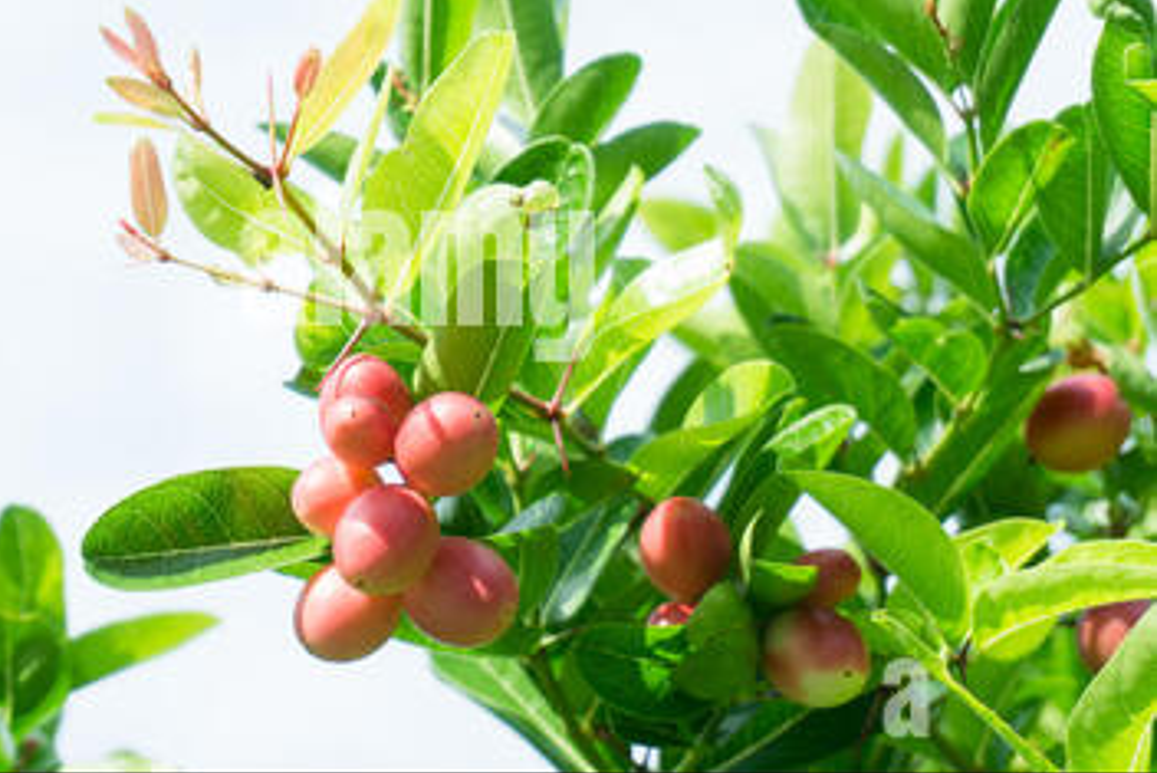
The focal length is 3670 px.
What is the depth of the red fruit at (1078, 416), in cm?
84.7
